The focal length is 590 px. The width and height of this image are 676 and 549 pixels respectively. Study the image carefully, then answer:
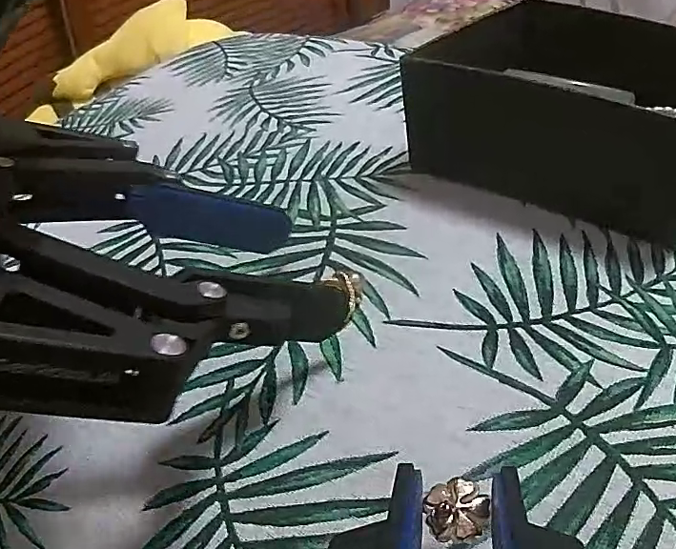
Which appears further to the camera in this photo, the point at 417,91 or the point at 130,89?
the point at 130,89

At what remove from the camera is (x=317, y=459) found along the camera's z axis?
0.531ft

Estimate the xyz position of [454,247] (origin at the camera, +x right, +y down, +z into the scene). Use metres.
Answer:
(0.045, -0.011, 0.224)

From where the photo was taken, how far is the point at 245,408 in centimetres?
18.1

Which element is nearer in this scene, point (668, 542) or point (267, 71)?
point (668, 542)

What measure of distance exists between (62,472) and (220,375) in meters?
0.065

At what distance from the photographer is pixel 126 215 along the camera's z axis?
0.188 meters

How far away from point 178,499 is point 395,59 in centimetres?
32.6

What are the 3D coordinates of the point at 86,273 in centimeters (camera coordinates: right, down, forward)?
(-5.8, -0.2, 12.6)

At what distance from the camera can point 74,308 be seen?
11.4 centimetres

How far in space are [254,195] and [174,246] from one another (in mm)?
46

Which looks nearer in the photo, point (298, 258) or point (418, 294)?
point (418, 294)

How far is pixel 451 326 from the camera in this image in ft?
0.631

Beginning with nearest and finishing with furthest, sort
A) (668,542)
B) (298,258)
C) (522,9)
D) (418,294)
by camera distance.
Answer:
(668,542) < (418,294) < (298,258) < (522,9)

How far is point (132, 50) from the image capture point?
27.79 inches

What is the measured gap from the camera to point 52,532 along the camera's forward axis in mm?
157

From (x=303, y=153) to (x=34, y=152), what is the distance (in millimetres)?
159

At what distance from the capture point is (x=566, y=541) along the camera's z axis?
8.6 centimetres

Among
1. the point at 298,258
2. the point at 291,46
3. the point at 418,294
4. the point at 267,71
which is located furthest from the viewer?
the point at 291,46

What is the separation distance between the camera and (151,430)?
0.181 metres

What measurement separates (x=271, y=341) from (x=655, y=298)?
0.436 ft

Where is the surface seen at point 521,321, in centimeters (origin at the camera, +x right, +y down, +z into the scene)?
(6.1, 1.5, 18.9)
